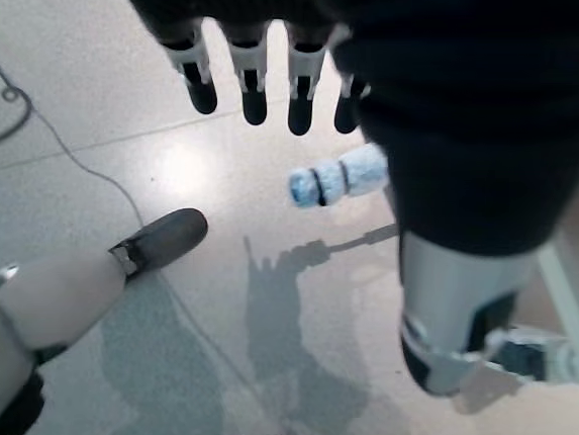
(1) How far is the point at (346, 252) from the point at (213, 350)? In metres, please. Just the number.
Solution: 0.281
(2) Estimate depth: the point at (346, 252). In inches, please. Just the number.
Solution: 22.7
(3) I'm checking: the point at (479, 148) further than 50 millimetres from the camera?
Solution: yep
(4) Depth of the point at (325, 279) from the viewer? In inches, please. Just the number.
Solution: 22.0
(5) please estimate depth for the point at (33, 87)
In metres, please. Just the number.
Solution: 0.551
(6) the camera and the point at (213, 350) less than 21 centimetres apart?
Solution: nope
